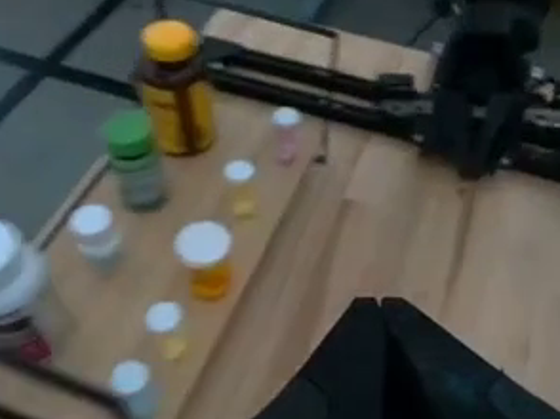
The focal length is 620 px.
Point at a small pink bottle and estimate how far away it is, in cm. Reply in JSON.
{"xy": [284, 117], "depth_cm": 64.1}
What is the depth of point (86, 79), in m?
2.138
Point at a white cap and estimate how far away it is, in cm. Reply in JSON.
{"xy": [204, 240], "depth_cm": 53.1}
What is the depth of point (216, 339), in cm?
54.9
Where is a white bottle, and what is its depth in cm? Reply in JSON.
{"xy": [90, 223], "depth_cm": 53.3}
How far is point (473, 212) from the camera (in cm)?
71.4
